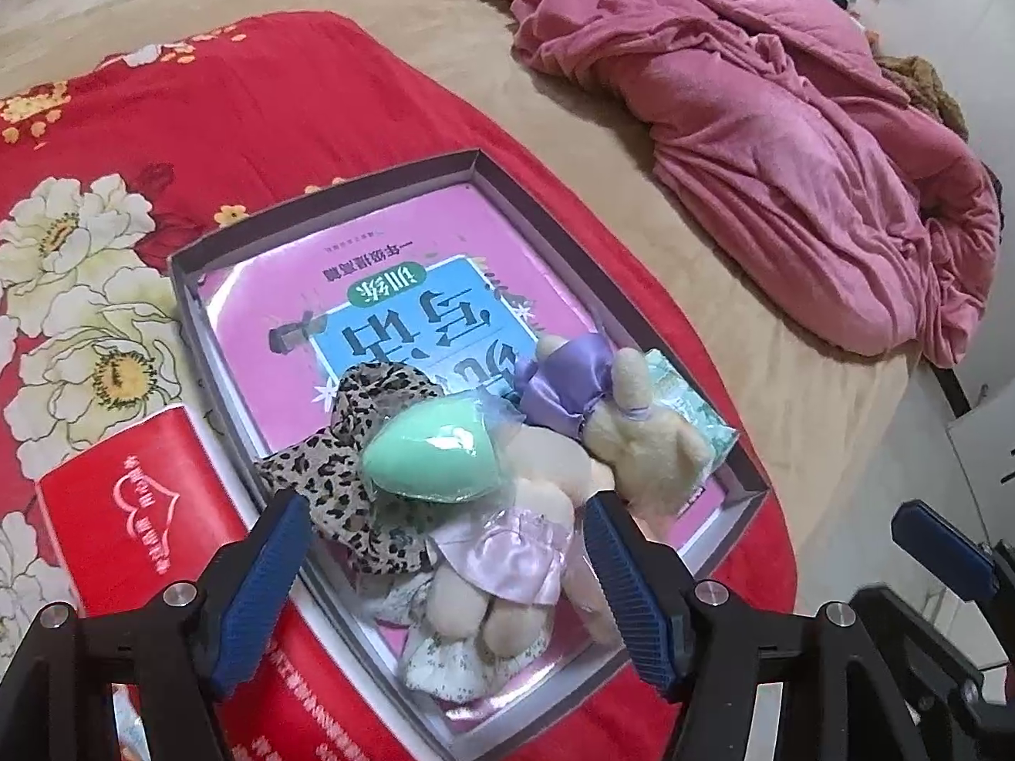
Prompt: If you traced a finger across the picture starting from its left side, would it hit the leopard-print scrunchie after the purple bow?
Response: No.

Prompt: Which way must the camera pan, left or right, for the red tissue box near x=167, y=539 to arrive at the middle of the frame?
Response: Left.

